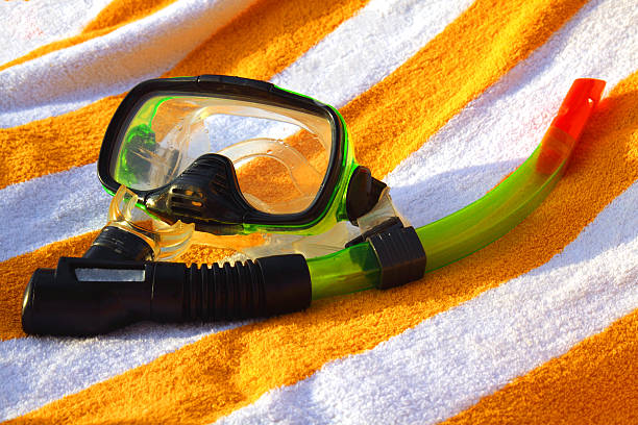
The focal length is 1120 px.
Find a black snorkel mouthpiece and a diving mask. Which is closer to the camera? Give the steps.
Black snorkel mouthpiece: at (160, 294), depth: about 59.5 cm
Diving mask: at (236, 156), depth: about 72.6 cm
Compare the depths: 59.5 < 72.6
Answer: black snorkel mouthpiece
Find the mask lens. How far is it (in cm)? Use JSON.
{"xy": [234, 134], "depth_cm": 76.4}
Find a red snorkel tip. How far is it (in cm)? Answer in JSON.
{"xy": [568, 123], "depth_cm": 69.4}
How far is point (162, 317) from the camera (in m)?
0.600
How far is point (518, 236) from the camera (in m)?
0.644
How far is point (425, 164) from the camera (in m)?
0.721
